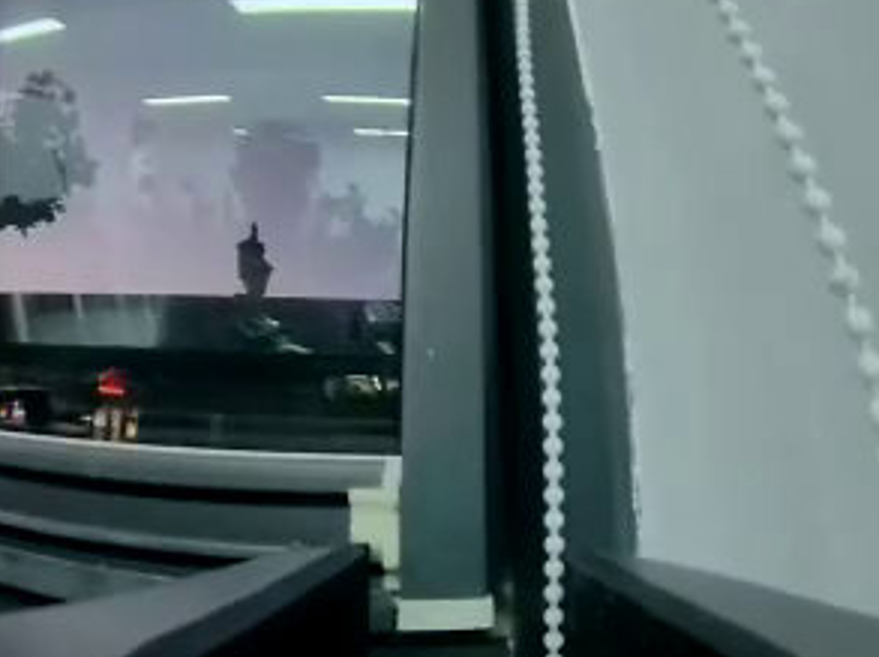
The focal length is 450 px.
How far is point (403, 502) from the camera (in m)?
0.145
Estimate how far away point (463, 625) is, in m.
0.136
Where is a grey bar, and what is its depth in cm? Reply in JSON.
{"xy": [445, 232], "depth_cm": 17.3}
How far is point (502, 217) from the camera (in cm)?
17.6
